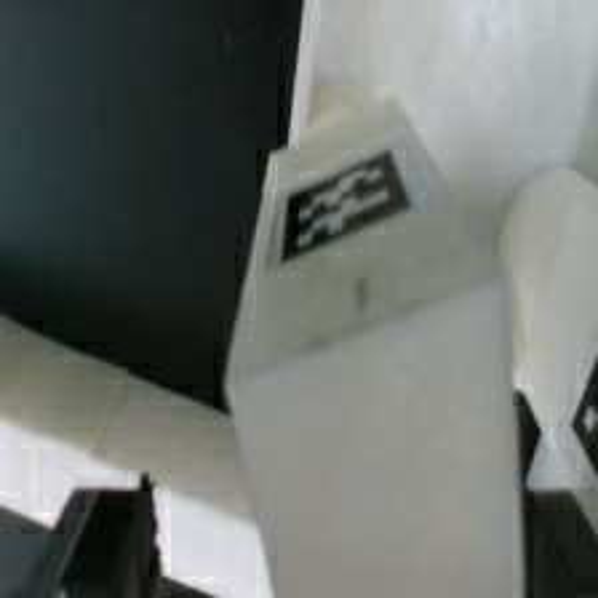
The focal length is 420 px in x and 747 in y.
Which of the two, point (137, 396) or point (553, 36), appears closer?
point (553, 36)

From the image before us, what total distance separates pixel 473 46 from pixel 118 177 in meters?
0.12

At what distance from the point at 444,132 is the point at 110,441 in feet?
0.39

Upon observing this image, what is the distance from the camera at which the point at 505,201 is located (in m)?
0.14

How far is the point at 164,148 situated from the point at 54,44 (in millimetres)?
38

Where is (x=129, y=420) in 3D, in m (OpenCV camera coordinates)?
(-0.059, 0.024, 0.144)

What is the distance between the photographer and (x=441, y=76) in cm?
12.7

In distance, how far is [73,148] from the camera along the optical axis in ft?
0.46

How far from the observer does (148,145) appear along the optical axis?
0.456 feet

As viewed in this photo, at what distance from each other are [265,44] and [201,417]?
3.03 inches

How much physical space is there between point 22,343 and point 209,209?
0.07 meters

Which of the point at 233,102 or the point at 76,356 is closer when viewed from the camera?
the point at 233,102

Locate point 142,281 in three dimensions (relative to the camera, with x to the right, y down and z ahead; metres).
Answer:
(-0.057, -0.003, 0.150)

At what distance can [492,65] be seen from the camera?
0.13 meters

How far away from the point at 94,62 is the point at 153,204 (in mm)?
30

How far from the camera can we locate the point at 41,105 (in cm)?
13.8

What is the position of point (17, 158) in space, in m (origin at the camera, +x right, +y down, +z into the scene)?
(-0.097, -0.026, 0.143)

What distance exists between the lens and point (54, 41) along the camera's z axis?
5.25 inches

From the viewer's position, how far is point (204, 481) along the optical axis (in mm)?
137

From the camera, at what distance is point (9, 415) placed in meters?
0.13
